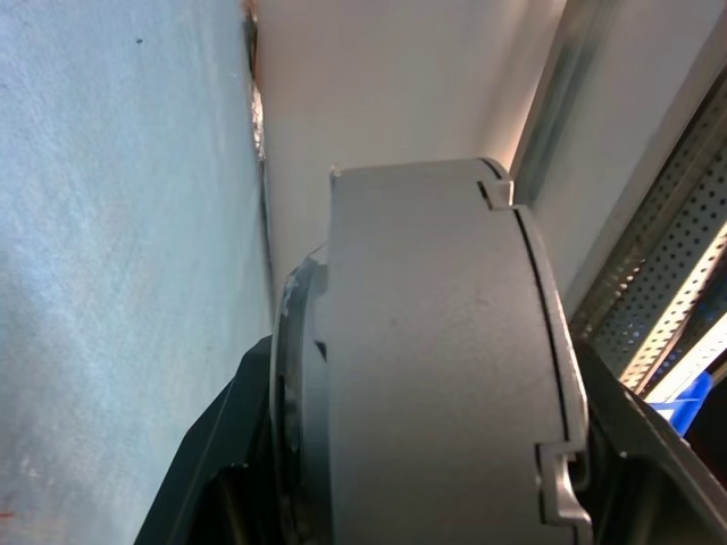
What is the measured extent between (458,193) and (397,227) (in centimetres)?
1.3

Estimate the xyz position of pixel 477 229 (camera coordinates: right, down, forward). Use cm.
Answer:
(1.8, -0.8, 7.2)

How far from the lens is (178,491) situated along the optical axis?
2.36 inches

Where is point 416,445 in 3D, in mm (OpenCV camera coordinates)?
(7, 23, 61)

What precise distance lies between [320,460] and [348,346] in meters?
0.018

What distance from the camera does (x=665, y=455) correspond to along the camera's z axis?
0.199 feet

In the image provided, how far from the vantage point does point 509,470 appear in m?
0.060

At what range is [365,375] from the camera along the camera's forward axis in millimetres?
63

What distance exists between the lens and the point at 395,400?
0.204 feet

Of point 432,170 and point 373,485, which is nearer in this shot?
point 373,485

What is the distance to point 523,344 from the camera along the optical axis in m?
0.064

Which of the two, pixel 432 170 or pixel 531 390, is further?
pixel 432 170

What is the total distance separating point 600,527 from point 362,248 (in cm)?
5.5

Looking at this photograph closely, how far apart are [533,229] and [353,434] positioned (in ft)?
0.139

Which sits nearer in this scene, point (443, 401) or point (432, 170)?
point (443, 401)

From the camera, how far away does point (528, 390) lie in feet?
0.205

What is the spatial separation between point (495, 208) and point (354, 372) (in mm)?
36

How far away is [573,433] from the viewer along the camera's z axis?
6.1 cm

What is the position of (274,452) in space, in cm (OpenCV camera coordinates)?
(-1.4, 2.6, 6.8)

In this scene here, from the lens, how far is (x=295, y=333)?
7.3 centimetres
